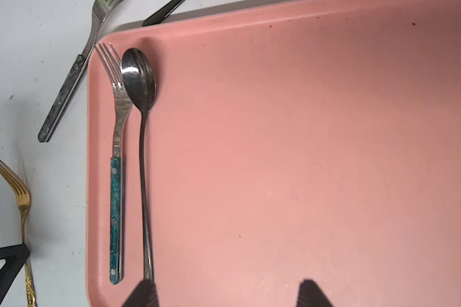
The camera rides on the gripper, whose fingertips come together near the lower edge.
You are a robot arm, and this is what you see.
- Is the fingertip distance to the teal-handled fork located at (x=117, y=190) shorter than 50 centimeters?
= yes
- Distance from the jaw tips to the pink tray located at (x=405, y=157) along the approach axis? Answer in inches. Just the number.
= 4.3
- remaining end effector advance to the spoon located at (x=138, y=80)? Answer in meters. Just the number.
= 0.205
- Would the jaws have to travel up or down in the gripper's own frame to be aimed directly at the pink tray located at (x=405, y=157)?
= down
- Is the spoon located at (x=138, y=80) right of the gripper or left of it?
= left
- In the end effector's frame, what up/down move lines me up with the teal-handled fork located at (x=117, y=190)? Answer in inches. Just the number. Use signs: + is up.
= -4.0
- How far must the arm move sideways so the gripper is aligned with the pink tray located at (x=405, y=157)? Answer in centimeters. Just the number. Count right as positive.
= 11.5
